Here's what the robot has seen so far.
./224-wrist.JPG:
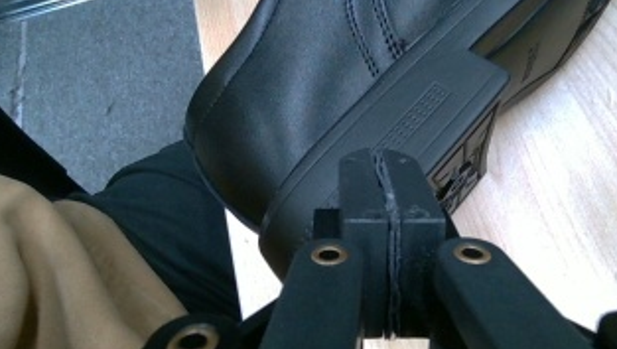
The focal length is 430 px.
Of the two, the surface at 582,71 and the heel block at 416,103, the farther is the surface at 582,71.
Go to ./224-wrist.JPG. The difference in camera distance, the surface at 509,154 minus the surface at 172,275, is -8.5 cm.
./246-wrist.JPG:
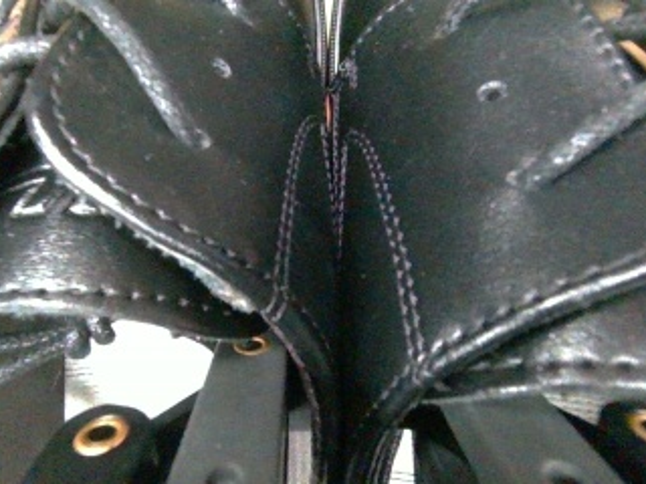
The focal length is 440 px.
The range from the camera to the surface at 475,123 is 7.9 cm.
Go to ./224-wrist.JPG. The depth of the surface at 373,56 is 13.7 cm.
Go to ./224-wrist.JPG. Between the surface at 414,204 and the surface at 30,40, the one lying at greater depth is the surface at 30,40.
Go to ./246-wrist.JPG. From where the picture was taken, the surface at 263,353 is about 7.2 cm away.
